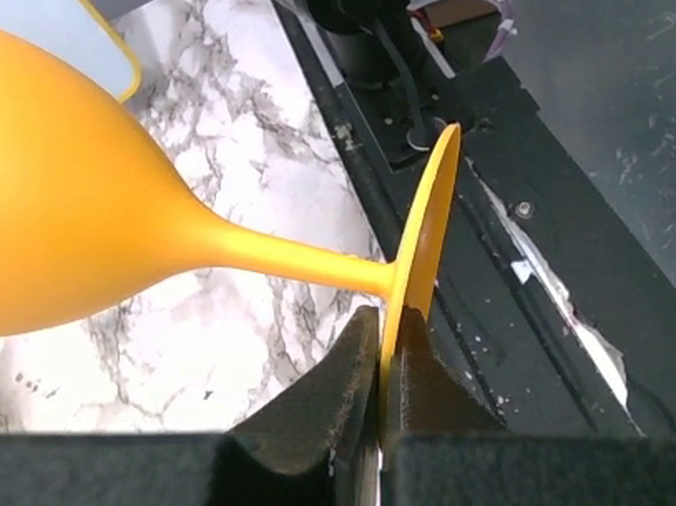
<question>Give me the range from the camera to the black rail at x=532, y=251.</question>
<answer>39.6 cm</answer>
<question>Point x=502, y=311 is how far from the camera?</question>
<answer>38.7 cm</answer>
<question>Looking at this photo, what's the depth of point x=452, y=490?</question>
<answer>3.1 cm</answer>
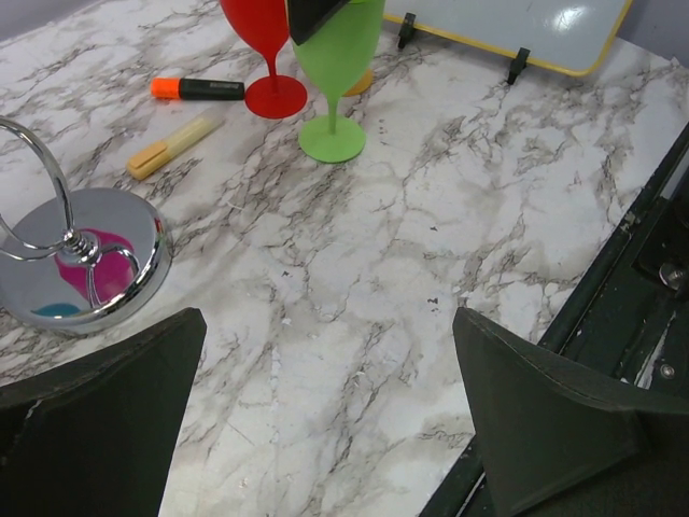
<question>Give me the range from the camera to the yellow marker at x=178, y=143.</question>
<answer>44.9 cm</answer>
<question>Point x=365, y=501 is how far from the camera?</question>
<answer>30.5 cm</answer>
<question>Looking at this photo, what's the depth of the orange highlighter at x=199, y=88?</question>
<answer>48.7 cm</answer>
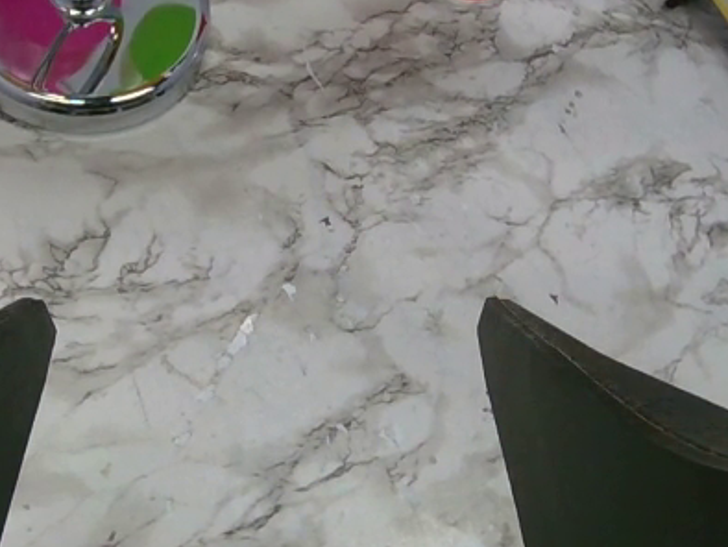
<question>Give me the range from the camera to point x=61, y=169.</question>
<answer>35.9 cm</answer>
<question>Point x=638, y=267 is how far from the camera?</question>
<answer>49.6 cm</answer>
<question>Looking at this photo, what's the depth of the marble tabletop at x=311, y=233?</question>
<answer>40.6 cm</answer>
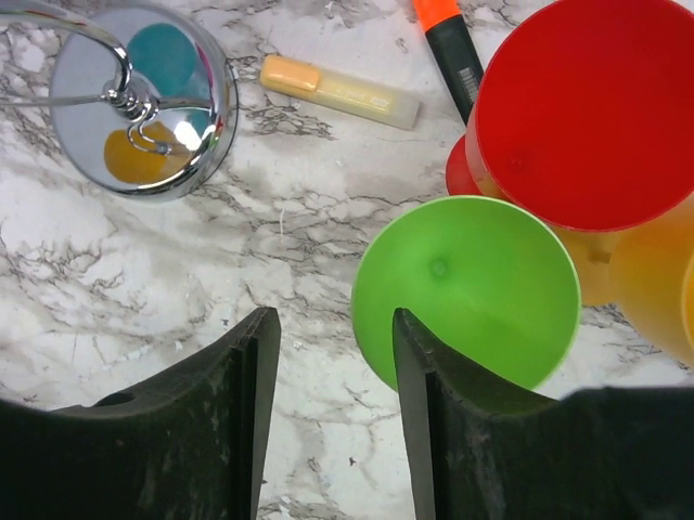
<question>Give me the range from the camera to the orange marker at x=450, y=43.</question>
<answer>28.9 cm</answer>
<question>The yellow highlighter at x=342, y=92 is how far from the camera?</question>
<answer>30.4 cm</answer>
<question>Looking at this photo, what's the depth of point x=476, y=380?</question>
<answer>8.2 cm</answer>
